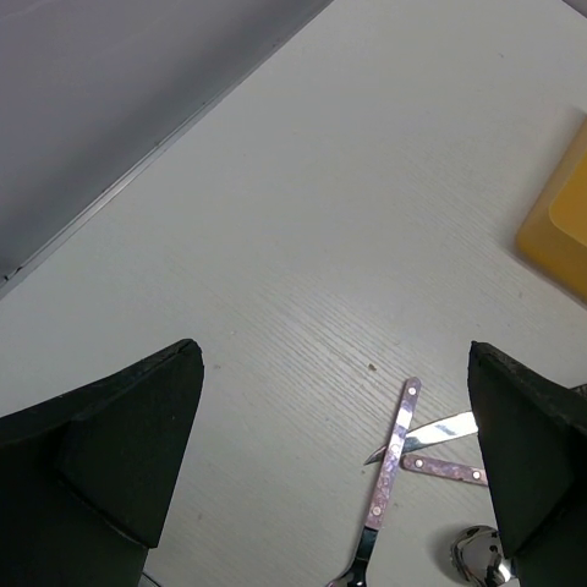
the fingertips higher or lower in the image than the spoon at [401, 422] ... Higher.
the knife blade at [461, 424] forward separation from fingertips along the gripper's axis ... 8.4cm.
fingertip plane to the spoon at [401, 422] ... 8.1cm.
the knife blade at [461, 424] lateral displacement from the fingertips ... 9.4cm to the right.
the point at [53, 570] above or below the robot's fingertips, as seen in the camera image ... Below.
